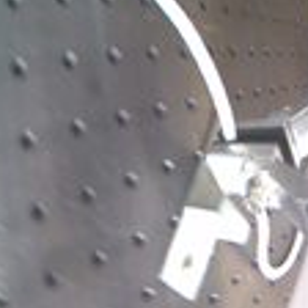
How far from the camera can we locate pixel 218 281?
189mm

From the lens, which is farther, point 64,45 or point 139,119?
point 139,119

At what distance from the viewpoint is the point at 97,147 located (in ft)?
0.462

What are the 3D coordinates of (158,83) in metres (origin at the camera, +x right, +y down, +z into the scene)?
(0.002, -0.030, 0.163)

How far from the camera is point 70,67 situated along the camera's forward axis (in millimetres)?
133

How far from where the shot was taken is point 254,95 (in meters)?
0.218

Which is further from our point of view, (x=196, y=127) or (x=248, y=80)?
(x=248, y=80)

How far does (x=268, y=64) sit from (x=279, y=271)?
0.448 ft

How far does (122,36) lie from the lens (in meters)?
0.150

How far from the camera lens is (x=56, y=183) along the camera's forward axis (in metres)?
0.128

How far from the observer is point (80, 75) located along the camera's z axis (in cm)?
13.6

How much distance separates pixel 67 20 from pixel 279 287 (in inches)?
9.27

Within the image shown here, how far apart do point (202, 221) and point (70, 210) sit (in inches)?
3.09

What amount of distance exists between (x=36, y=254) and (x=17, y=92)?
55 millimetres

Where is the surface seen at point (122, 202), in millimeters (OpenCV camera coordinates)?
(-16, 19, 148)

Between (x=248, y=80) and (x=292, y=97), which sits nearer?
(x=248, y=80)

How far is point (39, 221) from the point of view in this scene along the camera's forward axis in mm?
123
